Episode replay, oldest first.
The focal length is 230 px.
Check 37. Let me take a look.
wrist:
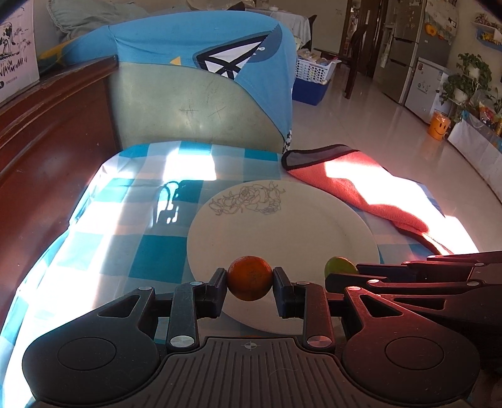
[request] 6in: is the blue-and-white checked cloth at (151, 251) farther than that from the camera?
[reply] yep
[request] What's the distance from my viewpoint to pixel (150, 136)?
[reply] 14.9in
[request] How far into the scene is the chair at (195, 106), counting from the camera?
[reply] 13.6in
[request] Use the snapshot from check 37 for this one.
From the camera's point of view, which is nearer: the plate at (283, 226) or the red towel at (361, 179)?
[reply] the plate
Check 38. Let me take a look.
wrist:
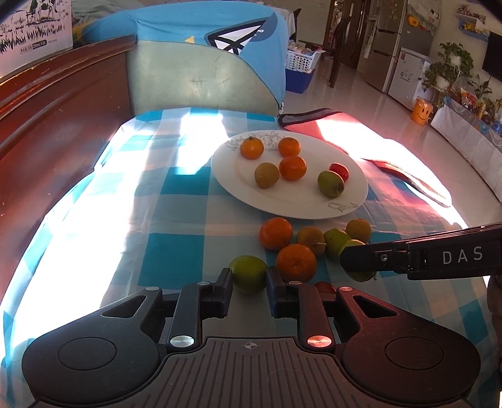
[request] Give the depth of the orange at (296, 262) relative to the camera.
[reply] 7.0in
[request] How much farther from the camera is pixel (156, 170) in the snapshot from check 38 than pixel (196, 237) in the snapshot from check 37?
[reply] 2.1in
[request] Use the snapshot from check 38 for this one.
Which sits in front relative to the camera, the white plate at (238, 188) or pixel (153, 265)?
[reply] pixel (153, 265)
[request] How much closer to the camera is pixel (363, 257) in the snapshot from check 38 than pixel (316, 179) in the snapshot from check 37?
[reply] 7.4in
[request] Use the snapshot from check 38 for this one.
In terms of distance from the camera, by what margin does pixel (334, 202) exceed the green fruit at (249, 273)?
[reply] 3.9in
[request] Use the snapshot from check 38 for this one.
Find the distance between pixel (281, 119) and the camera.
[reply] 16.9in
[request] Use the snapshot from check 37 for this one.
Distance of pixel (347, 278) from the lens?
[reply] 6.0in
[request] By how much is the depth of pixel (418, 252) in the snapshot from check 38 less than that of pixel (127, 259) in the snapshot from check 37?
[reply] 5.1in
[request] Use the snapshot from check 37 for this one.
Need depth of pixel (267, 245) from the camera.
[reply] 9.7in
